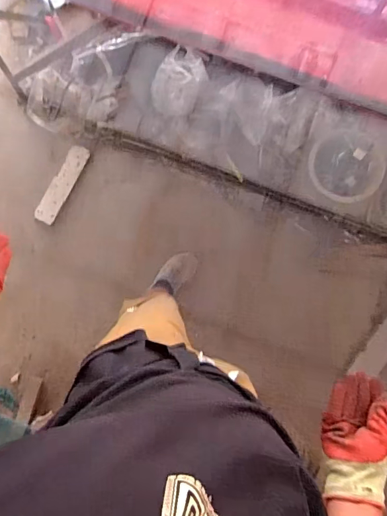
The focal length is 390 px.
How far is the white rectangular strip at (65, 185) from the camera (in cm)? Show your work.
Edge pixels: (83, 147), (41, 222)
True size: about 35.0 cm
Size in the image = sqrt((83 - 41)^2 + (222 - 147)^2) = 86 px
Depth = focal length * true size / size in the image = 390 * 35.0 / 86 = 158.7 cm
